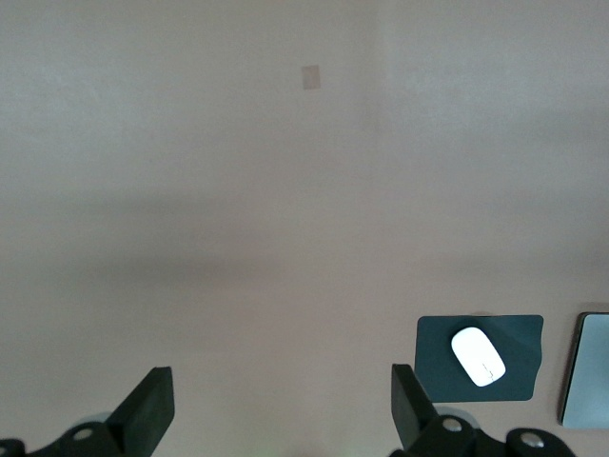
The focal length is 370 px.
The true width of the mouse is 58 mm.
Along the camera's viewing axis, the mouse is 579 mm out.
